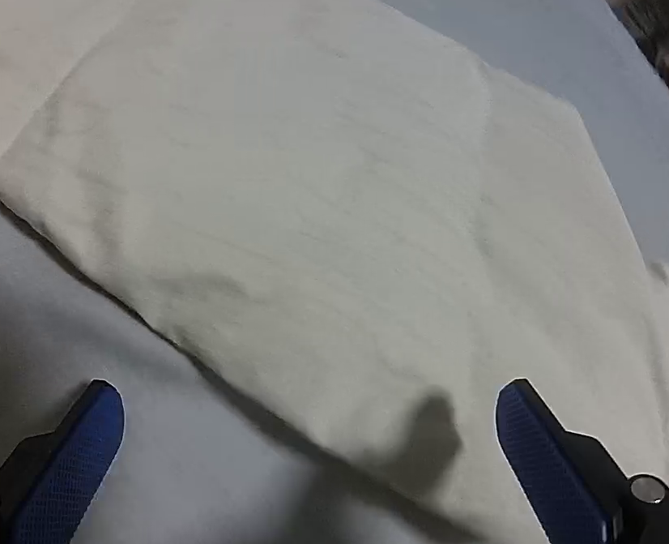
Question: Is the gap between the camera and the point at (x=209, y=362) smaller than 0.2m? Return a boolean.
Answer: True

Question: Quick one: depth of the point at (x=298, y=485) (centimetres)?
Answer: 13.2cm.

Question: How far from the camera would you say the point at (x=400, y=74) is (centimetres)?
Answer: 19.3cm.

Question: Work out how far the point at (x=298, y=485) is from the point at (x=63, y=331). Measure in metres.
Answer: 0.076m.

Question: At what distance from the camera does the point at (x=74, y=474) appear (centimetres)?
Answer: 8.2cm.

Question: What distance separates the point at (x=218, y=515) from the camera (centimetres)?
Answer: 11.7cm.

